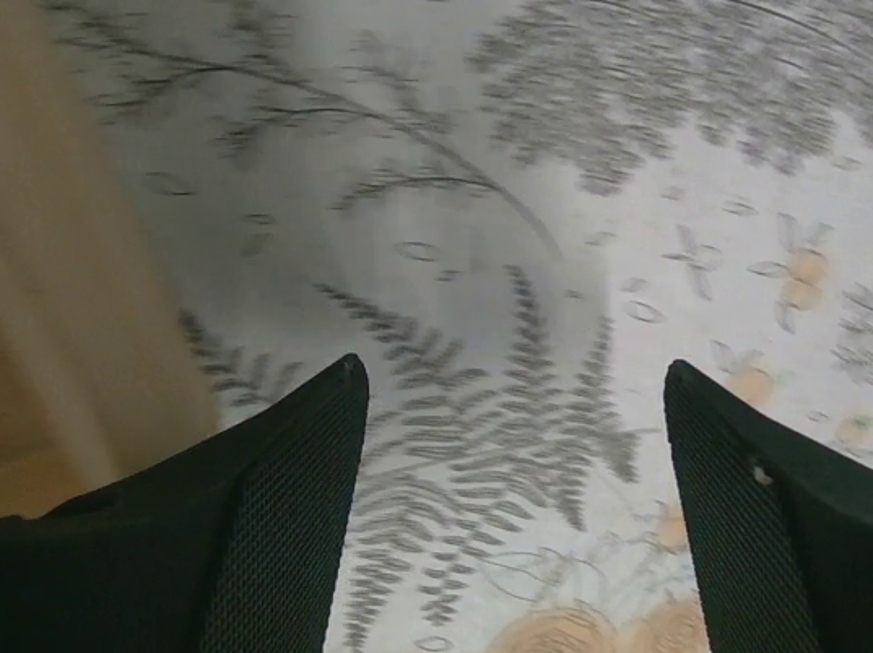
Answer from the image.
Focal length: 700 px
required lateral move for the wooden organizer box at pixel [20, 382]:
left
